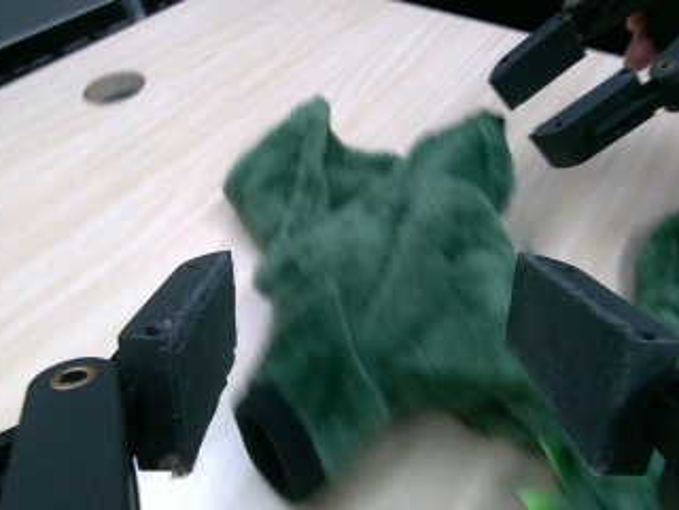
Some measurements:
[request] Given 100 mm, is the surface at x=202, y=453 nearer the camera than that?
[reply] no
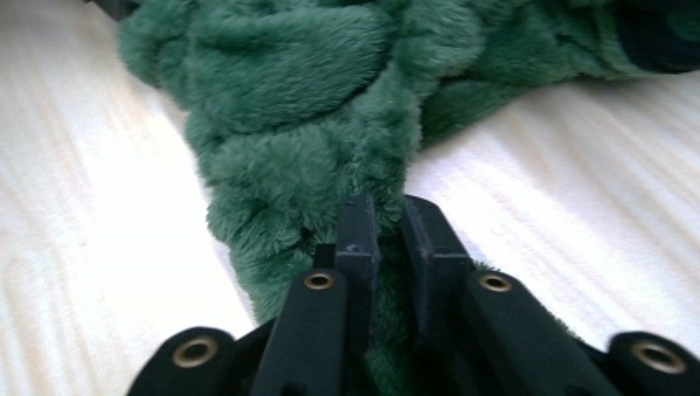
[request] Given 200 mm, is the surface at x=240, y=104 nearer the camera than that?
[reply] yes
